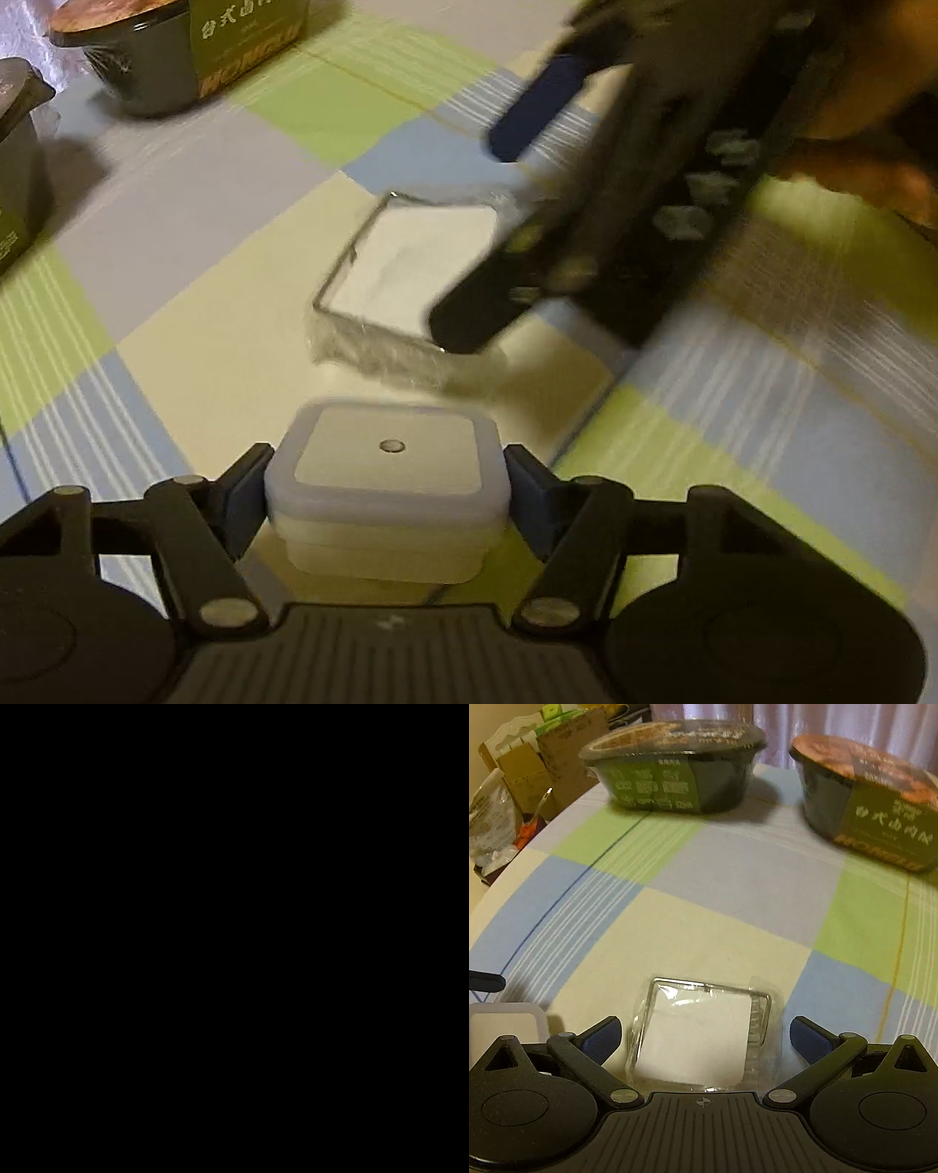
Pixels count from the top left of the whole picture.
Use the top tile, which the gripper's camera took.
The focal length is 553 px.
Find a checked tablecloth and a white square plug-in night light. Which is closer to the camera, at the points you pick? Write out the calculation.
Checked tablecloth: pixel (226, 236), depth: about 25.8 cm
White square plug-in night light: pixel (388, 464), depth: about 13.1 cm
Depths: 13.1 < 25.8
Closer: white square plug-in night light
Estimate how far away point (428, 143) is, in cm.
28.7
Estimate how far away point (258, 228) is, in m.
0.259
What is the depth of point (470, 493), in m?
0.119
